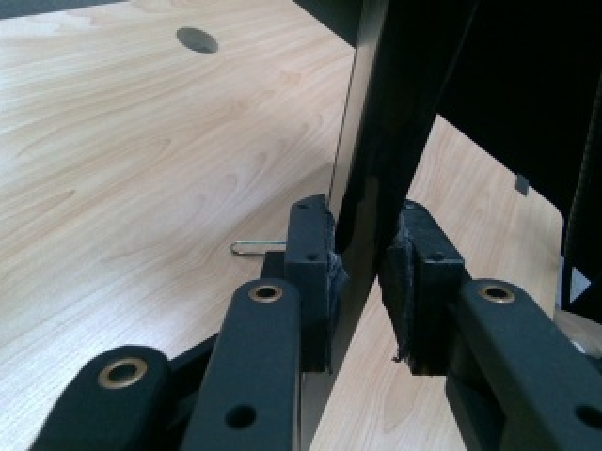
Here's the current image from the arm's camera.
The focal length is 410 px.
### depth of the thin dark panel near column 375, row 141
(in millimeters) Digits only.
73

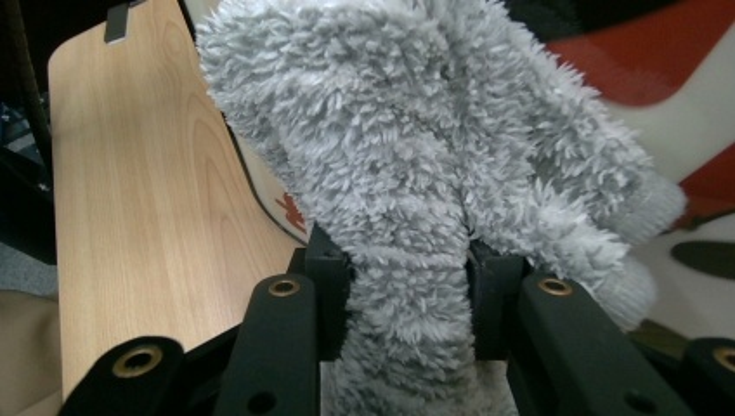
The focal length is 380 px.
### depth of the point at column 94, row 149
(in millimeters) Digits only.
300

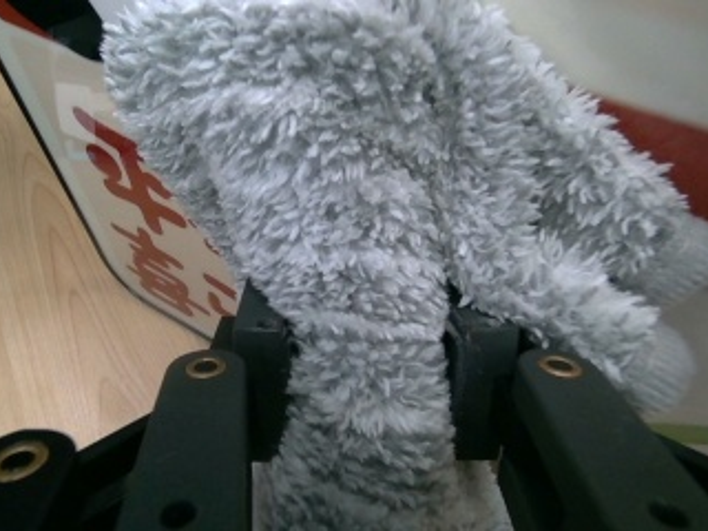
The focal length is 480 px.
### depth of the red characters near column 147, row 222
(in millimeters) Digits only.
184

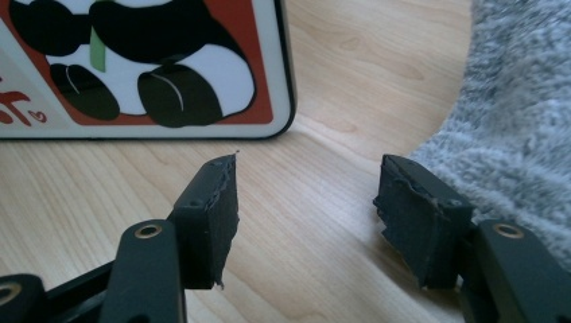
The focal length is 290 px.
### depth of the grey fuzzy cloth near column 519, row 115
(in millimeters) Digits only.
112

